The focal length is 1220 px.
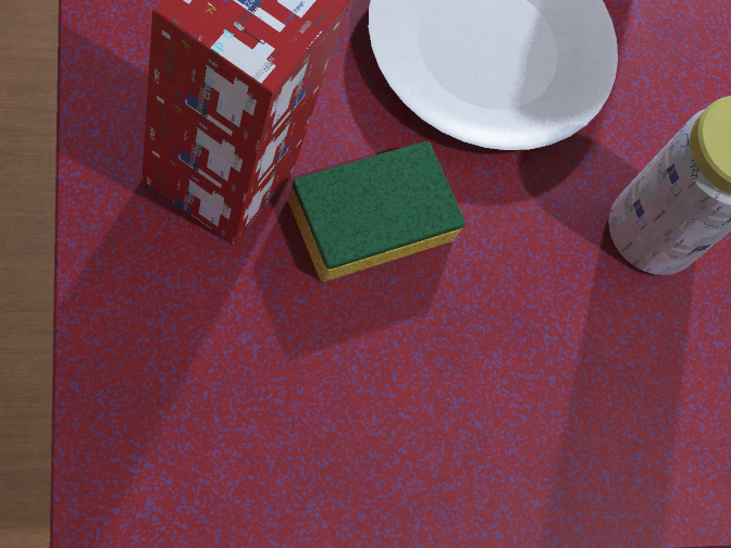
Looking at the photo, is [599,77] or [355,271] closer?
[355,271]

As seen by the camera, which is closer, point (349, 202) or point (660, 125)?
point (349, 202)

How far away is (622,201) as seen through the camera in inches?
32.75

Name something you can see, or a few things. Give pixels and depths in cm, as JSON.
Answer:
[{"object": "jar", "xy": [703, 184], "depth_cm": 73.7}, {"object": "sponge", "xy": [374, 210], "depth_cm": 79.4}, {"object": "box", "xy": [232, 100], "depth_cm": 64.3}]

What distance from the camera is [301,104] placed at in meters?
0.703

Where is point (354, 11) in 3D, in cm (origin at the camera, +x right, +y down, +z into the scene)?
(-0.8, -18.9, 88.0)

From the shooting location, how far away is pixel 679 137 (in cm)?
75.3

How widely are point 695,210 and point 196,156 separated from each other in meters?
0.307

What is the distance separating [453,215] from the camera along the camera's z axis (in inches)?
31.63

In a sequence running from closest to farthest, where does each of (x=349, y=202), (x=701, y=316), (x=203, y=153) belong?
1. (x=203, y=153)
2. (x=349, y=202)
3. (x=701, y=316)

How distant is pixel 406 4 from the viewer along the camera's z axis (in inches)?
34.60

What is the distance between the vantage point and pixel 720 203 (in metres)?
0.740

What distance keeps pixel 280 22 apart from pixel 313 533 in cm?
30.9

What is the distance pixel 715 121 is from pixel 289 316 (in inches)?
11.39

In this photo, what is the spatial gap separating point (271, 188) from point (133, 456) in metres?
0.191

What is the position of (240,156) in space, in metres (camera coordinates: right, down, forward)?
(-0.070, -0.067, 0.688)

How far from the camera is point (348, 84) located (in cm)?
85.8

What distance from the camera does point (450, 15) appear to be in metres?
0.891
